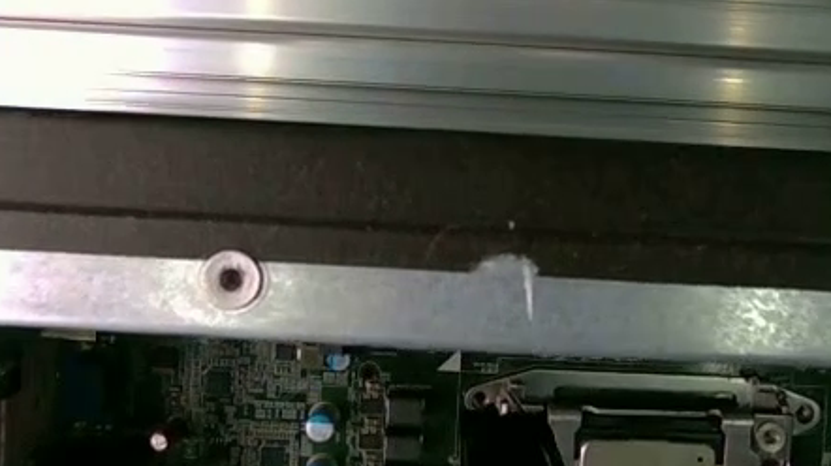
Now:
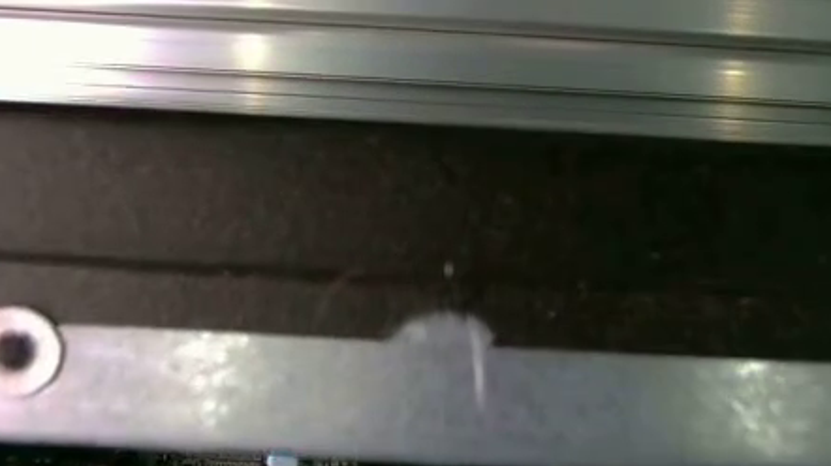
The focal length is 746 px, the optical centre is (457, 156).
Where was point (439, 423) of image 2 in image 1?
[503, 326]
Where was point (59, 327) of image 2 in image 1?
[258, 263]
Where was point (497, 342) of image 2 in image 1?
[540, 274]
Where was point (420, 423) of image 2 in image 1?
[491, 326]
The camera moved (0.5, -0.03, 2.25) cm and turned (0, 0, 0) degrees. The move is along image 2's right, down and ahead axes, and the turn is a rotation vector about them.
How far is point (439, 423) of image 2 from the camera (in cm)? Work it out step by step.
Match in image 1: (503, 326)
Lens distortion: small
With the camera's turn undone = (503, 326) rotated by (0, 0, 0) degrees = (503, 326)
Parallax in y = 326 - 423 = -97 px
Pixels from centre = 326 - 156 = 170 px
Depth = (focal length · move down - pixels from centre · move ahead) / parallax = (746 · (-0.03) - 170 · 2.25) / (-97) = (-22.38 - 382.5) / (-97) = -404.88 / (-97) = 4.2 cm
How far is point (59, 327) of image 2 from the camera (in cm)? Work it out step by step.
Match in image 1: (258, 263)
Lens distortion: small
With the camera's turn undone = (258, 263) rotated by (0, 0, 0) degrees = (258, 263)
Parallax in x = 258 - 59 = 199 px
Pixels from centre = 258 - 457 = -199 px
Depth = (focal length · move right - pixels from centre · move ahead) / parallax = (746 · 0.5 - (-199) · 2.25) / 199 = (373 - (-447.75)) / 199 = 820.75 / 199 = 4.1 cm
